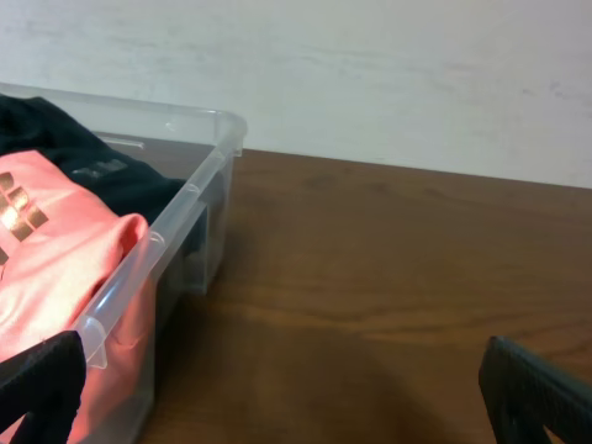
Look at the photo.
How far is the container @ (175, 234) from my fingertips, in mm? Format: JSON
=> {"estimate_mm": 130}
